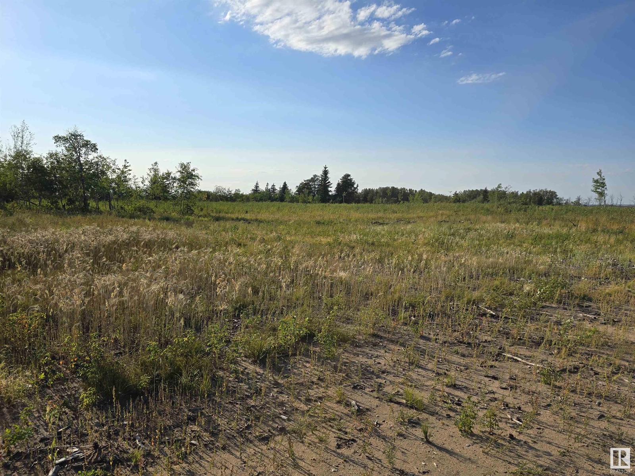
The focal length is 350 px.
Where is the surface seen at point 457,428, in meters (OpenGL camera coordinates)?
(1.45, -1.98, -3.63)

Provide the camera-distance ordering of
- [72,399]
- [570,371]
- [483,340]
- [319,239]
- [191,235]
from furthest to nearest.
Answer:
1. [319,239]
2. [191,235]
3. [483,340]
4. [570,371]
5. [72,399]

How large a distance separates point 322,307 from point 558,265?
871cm

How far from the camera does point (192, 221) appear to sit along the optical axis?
21641 mm

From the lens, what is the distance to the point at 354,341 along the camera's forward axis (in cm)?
572

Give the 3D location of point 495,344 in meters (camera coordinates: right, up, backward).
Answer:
(2.93, -1.75, -5.75)

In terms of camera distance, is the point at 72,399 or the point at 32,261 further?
the point at 32,261

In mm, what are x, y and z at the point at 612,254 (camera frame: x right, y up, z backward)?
(11600, -647, -13711)

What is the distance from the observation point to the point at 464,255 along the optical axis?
39.8 feet

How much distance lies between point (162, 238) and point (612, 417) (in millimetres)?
11992

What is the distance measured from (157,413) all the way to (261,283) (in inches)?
170

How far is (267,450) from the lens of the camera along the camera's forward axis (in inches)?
128

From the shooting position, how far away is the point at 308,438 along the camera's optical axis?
11.3 feet

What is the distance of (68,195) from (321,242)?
20.2 metres

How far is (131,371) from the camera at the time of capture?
4172mm

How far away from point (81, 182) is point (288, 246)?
1986 centimetres

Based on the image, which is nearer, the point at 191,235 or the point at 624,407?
the point at 624,407

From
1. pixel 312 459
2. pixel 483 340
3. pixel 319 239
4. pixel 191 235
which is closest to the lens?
pixel 312 459

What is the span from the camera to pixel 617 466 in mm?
3109

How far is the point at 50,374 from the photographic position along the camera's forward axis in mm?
4027

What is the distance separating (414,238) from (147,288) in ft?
43.8

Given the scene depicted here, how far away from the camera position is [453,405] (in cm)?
401

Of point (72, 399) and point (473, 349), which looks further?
point (473, 349)
